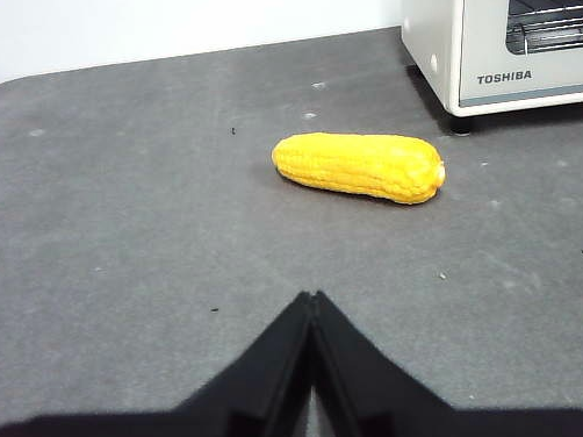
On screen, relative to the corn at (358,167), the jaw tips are lower.
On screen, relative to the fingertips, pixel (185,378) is lower.
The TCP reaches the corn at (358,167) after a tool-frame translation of 0.032 m right, 0.035 m down and 0.248 m forward.
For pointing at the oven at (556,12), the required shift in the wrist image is up.
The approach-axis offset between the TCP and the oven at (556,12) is 0.297 m.
